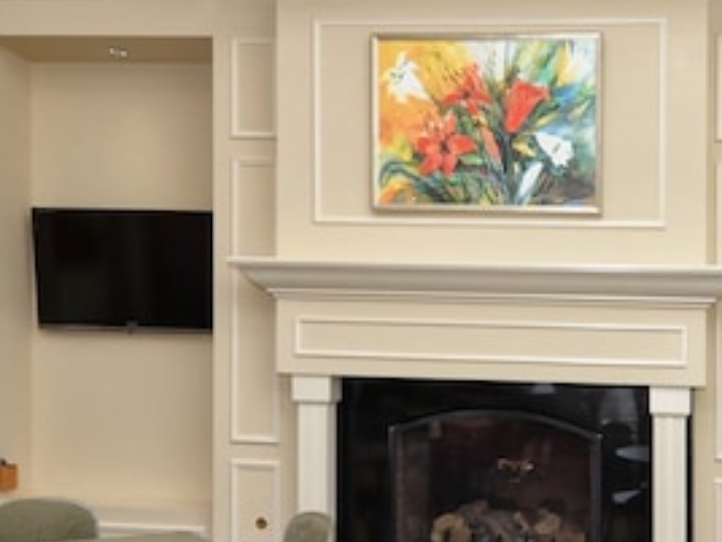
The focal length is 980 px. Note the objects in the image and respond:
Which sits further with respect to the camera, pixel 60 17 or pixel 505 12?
pixel 60 17

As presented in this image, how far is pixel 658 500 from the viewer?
13.9 ft

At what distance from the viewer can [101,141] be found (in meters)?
5.87

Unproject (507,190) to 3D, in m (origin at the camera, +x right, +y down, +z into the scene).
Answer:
(0.67, -0.37, 4.44)

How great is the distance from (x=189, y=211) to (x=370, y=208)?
1279 mm

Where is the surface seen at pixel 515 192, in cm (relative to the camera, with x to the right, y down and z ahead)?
(71, -35, 443)

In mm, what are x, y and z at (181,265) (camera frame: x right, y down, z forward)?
(-934, -17, 5496)

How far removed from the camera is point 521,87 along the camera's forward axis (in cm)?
444

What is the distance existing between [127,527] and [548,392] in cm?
228

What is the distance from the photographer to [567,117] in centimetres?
438

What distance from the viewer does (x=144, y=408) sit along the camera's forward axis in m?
5.68

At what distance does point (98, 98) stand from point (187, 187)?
71 centimetres

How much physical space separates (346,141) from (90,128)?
1.88 meters

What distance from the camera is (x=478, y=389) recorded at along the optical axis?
4.57 m

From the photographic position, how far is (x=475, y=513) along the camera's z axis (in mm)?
4620

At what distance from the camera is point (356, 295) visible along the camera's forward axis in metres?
4.58

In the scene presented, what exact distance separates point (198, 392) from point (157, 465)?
0.47 meters

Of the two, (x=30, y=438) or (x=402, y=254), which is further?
(x=30, y=438)

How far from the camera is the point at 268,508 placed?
4964mm

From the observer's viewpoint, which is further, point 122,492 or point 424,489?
point 122,492

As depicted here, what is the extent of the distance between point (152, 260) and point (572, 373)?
96.0 inches
